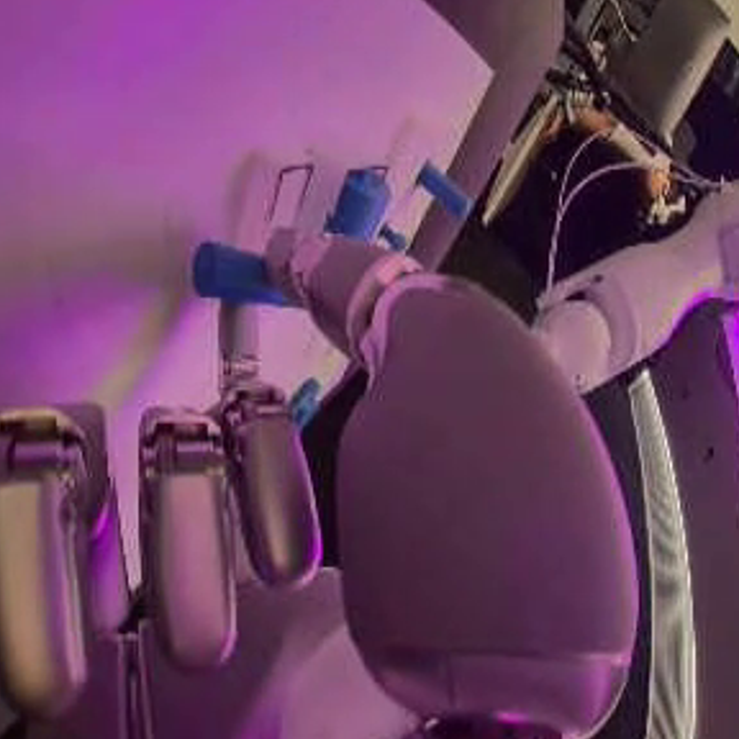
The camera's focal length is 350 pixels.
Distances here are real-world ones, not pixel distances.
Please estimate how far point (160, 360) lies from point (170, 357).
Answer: 0.6 cm
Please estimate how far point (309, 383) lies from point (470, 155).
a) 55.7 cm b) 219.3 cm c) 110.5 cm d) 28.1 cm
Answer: d) 28.1 cm
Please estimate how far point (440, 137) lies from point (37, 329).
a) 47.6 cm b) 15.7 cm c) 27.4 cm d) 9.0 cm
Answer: c) 27.4 cm
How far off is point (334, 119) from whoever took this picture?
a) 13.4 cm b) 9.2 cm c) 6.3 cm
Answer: a) 13.4 cm
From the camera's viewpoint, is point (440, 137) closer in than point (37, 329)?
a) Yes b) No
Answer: b) No
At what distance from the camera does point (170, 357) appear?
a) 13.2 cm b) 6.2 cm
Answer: a) 13.2 cm
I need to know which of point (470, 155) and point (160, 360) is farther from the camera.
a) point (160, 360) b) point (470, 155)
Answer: b) point (470, 155)
